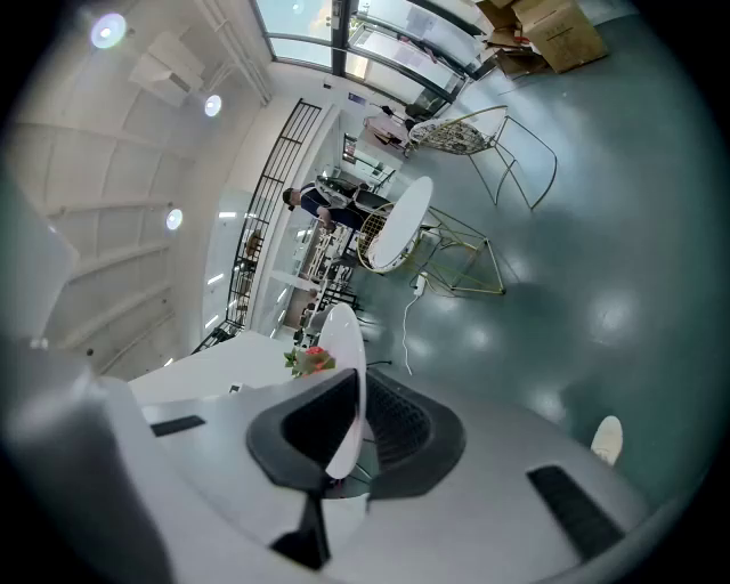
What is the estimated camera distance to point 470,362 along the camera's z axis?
87.2cm

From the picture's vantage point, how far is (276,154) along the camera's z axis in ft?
13.177

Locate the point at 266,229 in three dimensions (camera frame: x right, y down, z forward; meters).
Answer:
(-2.991, -1.817, 4.708)

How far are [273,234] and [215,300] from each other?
317.5 cm

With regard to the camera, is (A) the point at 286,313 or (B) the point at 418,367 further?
(A) the point at 286,313

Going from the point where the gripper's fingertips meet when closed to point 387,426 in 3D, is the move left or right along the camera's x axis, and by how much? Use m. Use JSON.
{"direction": "right", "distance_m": 0.019}

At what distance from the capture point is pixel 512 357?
65.4cm

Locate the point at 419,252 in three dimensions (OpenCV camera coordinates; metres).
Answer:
(0.625, -0.419, 1.897)

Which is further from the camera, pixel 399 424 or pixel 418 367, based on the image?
pixel 418 367

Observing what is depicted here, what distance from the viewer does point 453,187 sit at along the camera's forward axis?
1.682 m

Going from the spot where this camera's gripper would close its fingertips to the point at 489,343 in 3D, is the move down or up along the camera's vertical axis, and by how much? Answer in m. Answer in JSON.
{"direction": "down", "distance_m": 0.247}

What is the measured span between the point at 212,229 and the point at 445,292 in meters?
5.994

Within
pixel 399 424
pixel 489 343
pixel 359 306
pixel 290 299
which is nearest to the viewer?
pixel 399 424

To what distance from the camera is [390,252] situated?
2.520 feet

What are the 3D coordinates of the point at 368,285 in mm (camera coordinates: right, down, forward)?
(86, -68, 3232)

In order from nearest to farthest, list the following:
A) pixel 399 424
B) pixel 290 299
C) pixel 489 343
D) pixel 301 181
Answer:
1. pixel 399 424
2. pixel 489 343
3. pixel 301 181
4. pixel 290 299

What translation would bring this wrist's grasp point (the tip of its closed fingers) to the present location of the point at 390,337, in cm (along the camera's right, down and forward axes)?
(29.6, 47.4, 174.4)

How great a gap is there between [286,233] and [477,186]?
500.4 cm

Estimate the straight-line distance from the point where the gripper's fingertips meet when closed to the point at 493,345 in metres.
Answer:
1.005

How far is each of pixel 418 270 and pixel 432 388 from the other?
1.122 meters

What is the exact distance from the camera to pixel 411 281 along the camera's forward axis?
186.6 cm

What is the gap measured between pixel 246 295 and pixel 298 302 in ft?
6.033

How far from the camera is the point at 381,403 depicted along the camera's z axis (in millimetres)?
85

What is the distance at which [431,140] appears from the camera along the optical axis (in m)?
0.713

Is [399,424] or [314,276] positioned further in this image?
[314,276]

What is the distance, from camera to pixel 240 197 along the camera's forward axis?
4408 mm

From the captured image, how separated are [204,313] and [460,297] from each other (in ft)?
22.618
